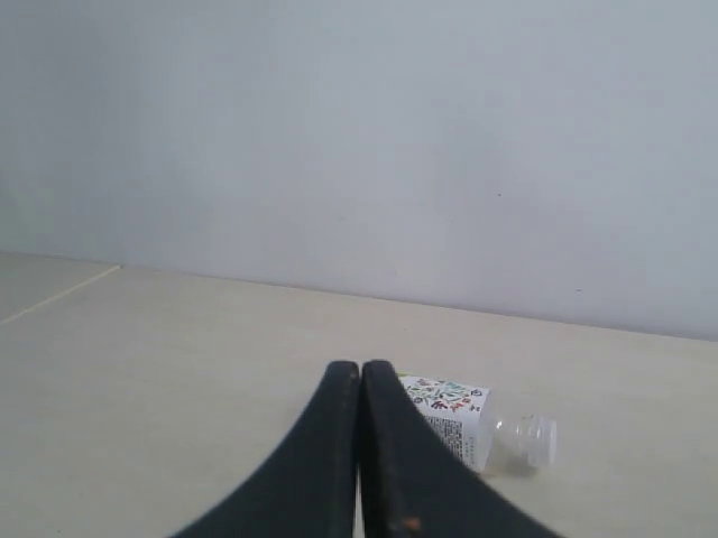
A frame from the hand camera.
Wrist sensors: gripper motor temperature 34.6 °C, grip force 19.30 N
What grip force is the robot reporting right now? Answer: 19.30 N
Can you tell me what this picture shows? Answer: A clear, bottle-like object with a white printed label lies on its side on a plain beige surface in front of a pale wall, with dark gripper fingers reaching in from the bottom.
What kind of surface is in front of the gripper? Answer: It is a plain, flat beige surface that meets a pale wall.
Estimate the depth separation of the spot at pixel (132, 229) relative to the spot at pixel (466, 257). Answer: 0.271 m
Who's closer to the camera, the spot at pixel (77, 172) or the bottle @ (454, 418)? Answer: the bottle @ (454, 418)
